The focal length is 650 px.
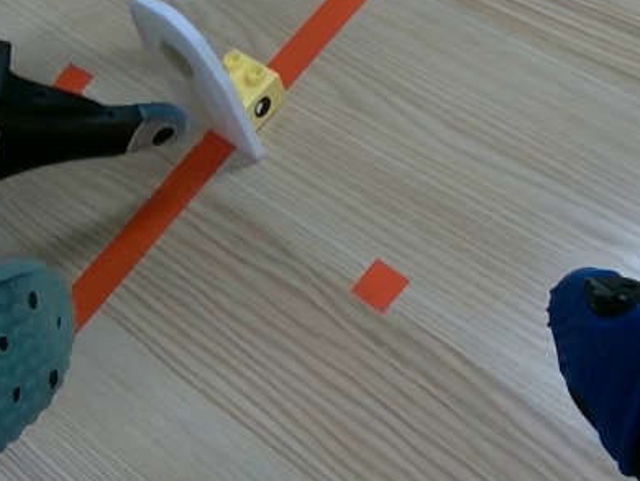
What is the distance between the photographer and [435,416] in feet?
0.872

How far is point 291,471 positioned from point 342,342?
0.060m

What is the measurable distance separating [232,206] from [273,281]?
1.85 inches

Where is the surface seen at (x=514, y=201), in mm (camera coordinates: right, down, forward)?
(92, -19, 298)

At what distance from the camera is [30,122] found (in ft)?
0.810

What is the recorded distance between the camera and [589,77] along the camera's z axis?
316 millimetres

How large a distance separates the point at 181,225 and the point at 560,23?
8.74 inches

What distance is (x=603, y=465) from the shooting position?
0.244m

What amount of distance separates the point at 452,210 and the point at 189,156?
13.9cm

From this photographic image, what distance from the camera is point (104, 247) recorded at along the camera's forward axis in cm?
33.0

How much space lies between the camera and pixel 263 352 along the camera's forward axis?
0.292 metres

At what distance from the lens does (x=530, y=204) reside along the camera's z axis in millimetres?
296

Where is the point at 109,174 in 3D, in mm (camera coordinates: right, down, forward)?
(-110, -34, 347)

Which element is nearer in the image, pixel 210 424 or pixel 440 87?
pixel 210 424

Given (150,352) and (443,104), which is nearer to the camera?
(150,352)

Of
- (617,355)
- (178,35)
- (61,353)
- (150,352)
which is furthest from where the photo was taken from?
(150,352)

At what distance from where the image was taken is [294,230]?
31.4 cm

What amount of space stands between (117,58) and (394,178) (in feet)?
0.591

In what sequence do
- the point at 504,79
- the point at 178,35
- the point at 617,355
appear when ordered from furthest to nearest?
the point at 504,79 > the point at 178,35 > the point at 617,355

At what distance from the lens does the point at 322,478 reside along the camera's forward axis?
265mm

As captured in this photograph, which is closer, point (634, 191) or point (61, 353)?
point (61, 353)

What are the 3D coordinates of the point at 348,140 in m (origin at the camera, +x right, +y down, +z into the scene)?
(0.015, -0.050, 0.329)

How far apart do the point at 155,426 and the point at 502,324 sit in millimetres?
161
